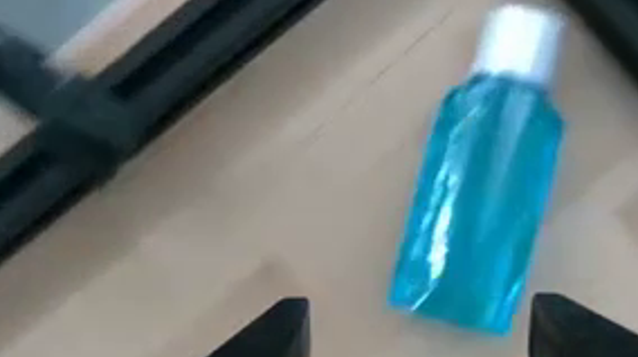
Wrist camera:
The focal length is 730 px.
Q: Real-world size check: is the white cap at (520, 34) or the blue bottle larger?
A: The blue bottle.
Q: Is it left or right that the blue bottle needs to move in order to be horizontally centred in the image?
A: Left.
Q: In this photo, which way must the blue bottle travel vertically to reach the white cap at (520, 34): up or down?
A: Up.
